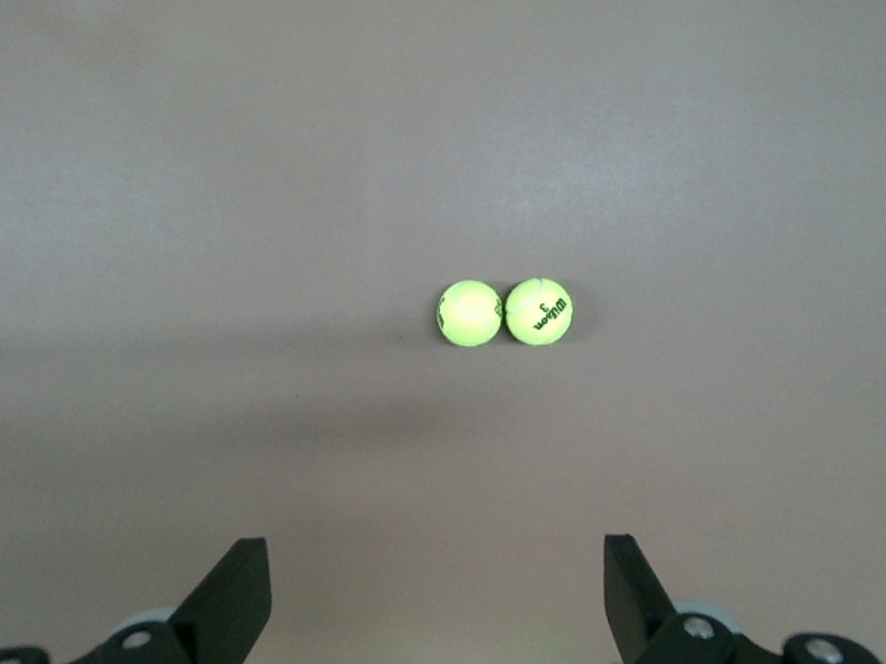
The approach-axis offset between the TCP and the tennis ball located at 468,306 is 40.6 centimeters.
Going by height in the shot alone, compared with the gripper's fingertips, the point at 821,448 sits higher.
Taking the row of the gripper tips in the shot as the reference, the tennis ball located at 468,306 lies above it.
